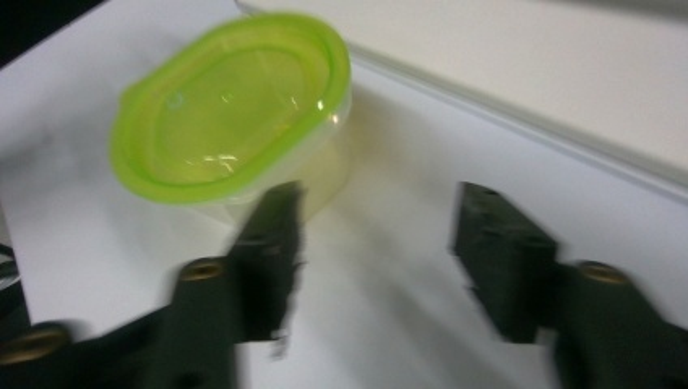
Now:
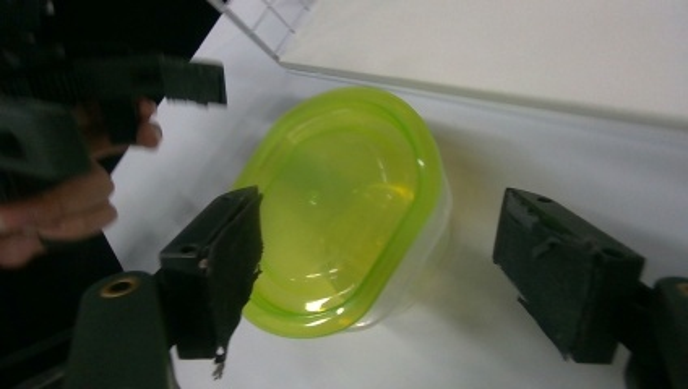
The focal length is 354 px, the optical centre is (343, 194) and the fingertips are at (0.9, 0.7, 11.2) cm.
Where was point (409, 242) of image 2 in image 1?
[289, 146]
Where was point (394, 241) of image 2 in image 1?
[277, 142]
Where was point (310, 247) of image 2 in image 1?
[208, 133]
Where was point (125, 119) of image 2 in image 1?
out of view
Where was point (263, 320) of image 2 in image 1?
[127, 176]
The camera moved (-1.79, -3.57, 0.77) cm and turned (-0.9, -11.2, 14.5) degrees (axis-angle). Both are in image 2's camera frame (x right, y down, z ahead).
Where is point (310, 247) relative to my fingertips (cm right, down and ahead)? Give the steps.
In image 1: (208, 133)
Lens distortion: small
With the camera's turn undone = (208, 133) rotated by (0.9, 11.2, -14.5) degrees = (271, 156)
Shift in y = 156 - 247 = -91 px
Pixels from centre = 156 - 194 = -38 px
Depth = (focal length * move down - pixels from centre * move ahead) / shift = (354 * (-3.57) - (-38) * 0.77) / (-91) = (-1263.78 - (-29.26)) / (-91) = -1234.52 / (-91) = 13.6 cm
Right of the camera = (x - centre x) * depth / focal length = (310 - 343) * 13.6 / 354 = -1.3 cm
Down from the camera = (y - centre y) * depth / focal length = (247 - 194) * 13.6 / 354 = 2.0 cm
From the fingertips = (right, down, depth) - fingertips = (-1.3, 2.0, 13.6) - (0.9, 0.7, 11.2) = (-2.2, 1.3, 2.4) cm
Between the fingers? no
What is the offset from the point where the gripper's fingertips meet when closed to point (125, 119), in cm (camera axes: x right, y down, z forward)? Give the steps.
In image 1: out of view, so can't triangulate
Depth by eye: about 20.9 cm
Right of the camera = (x - centre x) * depth / focal length = (125 - 343) * 20.9 / 354 = -12.9 cm
Down from the camera = (y - centre y) * depth / focal length = (119 - 194) * 20.9 / 354 = -4.4 cm
From the fingertips = (right, down, depth) - fingertips = (-12.9, -4.4, 20.9) - (0.9, 0.7, 11.2) = (-13.8, -5.1, 9.7) cm
Between the fingers? no
